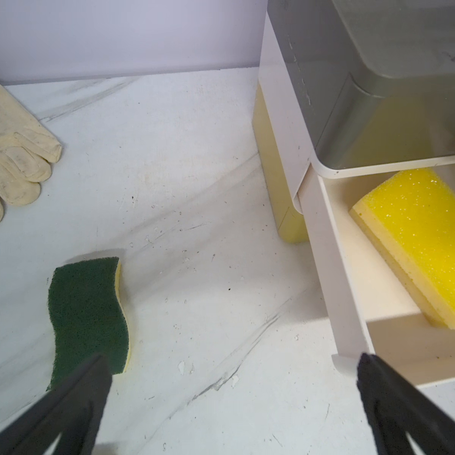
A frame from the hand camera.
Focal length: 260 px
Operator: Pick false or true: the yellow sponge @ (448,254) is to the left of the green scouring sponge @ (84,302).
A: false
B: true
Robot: A
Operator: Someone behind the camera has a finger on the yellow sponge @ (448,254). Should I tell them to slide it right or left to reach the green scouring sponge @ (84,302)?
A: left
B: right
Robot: A
